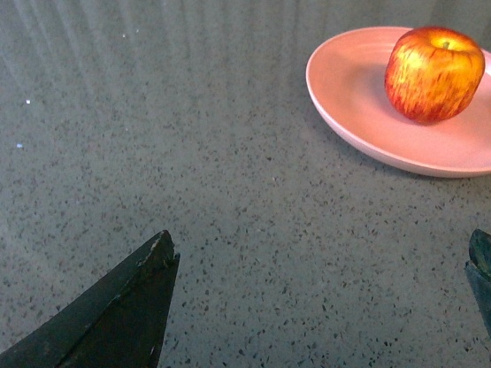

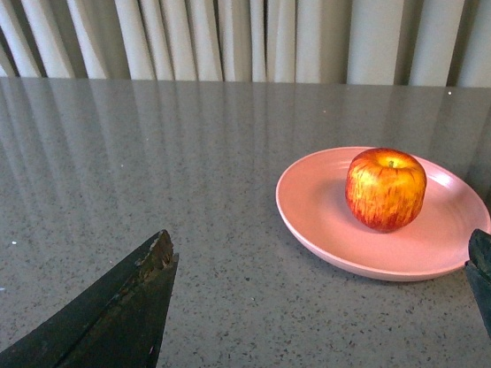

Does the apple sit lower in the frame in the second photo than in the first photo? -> Yes
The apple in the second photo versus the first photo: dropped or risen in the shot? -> Dropped
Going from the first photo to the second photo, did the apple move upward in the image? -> No
